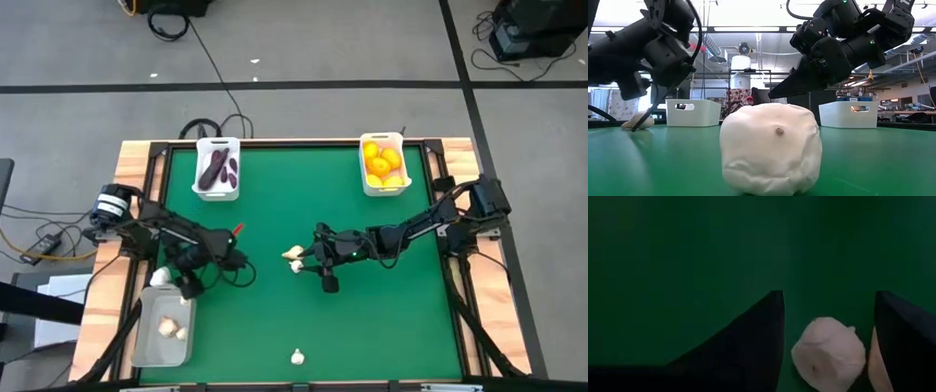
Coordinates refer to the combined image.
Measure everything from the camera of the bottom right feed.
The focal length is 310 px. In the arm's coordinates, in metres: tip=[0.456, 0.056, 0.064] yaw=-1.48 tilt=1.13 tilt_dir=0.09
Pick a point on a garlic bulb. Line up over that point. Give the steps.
Garlic bulb: at (828, 357)
Spot straight below the gripper: (828, 356)
Gap right in the image ≈ 0.000 m
Gap up in the image ≈ 0.000 m
Image right, in the arm's axes = (cos(yaw), sin(yaw)) = (cos(-1.48), sin(-1.48)) = (0.091, -0.996)
Image up, in the arm's axes = (-sin(yaw), cos(yaw)) = (0.996, 0.091)
Move = gap right × image right + gap up × image up = 0.000 × (0.091, -0.996) + 0.000 × (0.996, 0.091) = (0.000, 0.000) m
Goal = tip + move = (0.456, 0.056) + (0.000, 0.000) = (0.456, 0.056) m
Length of the move = √(0.000² + 0.000²) = 0.000 m
Lined up before the move (within 0.02 m)? 0.000 < 0.02, so yes
